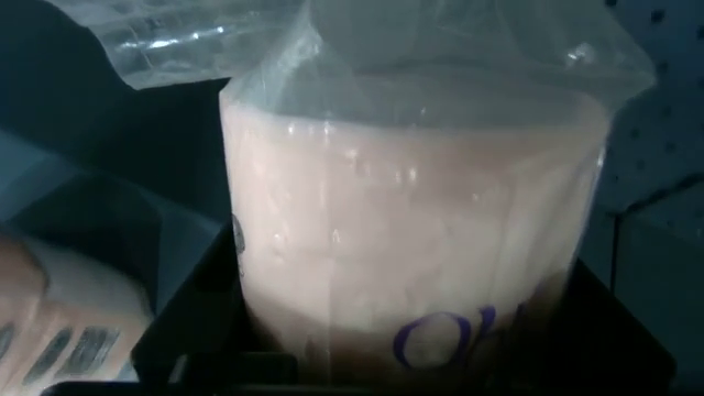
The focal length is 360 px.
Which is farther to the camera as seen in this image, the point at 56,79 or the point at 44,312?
the point at 56,79

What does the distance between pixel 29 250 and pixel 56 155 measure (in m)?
0.200

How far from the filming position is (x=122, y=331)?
21.7 cm

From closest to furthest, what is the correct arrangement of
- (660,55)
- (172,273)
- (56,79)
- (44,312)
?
(44,312)
(660,55)
(172,273)
(56,79)

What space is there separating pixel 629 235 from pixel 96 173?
46.2cm

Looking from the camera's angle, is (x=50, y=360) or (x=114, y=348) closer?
(x=50, y=360)

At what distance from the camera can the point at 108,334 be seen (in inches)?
8.02

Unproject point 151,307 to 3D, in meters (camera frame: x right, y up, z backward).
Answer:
(-0.144, -0.081, -0.263)

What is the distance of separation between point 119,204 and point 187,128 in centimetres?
8.7

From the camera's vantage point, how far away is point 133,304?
0.233 metres

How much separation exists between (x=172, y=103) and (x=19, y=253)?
223 mm

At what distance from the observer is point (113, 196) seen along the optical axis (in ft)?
0.995

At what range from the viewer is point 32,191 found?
0.300 meters

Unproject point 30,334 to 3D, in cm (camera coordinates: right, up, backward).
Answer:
(-13.2, -5.8, -15.0)

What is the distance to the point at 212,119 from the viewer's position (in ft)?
1.103

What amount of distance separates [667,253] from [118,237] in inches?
17.83

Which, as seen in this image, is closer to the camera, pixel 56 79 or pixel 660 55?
pixel 660 55

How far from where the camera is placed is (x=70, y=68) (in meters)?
0.357

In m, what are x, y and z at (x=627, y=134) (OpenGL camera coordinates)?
(0.198, 0.044, -0.259)

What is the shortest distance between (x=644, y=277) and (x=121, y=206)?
0.440 metres

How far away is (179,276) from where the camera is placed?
27.5 cm

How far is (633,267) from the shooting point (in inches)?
12.02

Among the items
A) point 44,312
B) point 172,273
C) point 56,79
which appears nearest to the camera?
point 44,312
